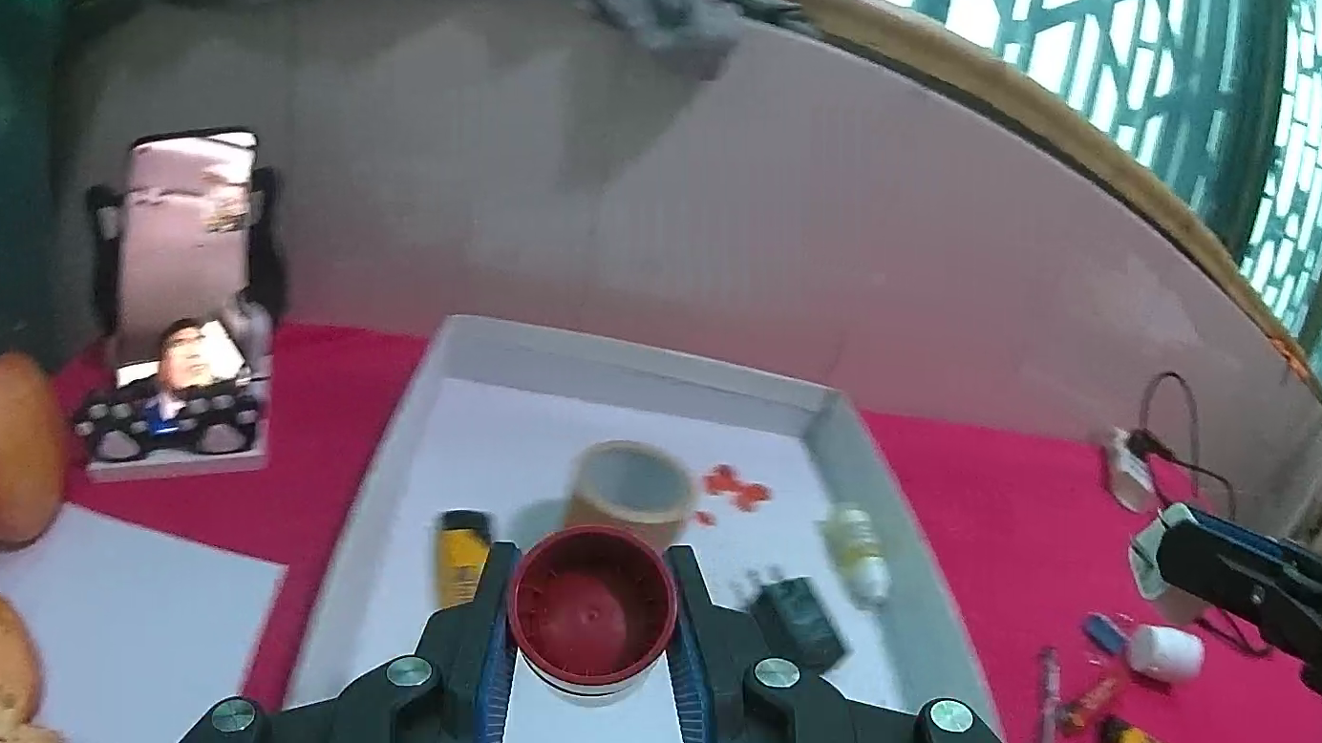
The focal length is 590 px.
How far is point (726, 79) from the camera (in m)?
0.294
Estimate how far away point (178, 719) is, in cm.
15.4
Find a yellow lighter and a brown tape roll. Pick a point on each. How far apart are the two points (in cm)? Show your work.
Yellow lighter: at (464, 533), depth ≈ 24.0 cm
Brown tape roll: at (629, 485), depth ≈ 23.9 cm
Offset across the image ≈ 7.2 cm
Depth offset = 24.0 - 23.9 = 0.1 cm
Straight-line distance = sqrt(offset across the image^2 + depth offset^2) = sqrt(7.2^2 + 0.1^2) = 7.2 cm
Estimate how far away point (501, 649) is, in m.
0.089
